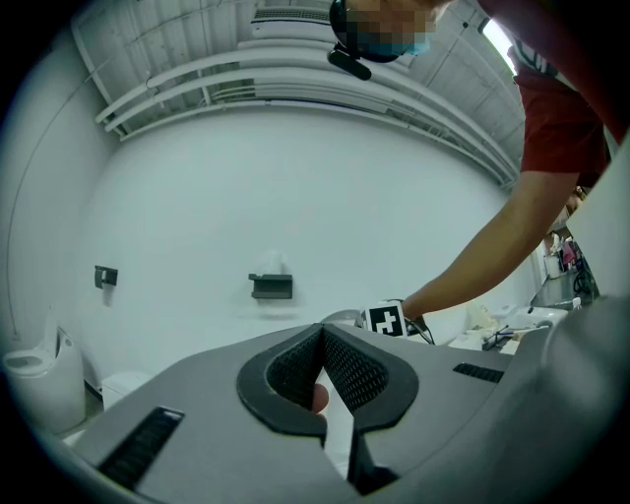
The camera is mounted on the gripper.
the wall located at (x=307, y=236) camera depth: 0.69 m.
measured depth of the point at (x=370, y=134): 1.05 m.
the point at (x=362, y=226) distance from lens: 0.75 m.
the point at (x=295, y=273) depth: 0.63 m.
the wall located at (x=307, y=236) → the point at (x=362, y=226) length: 0.29 m.
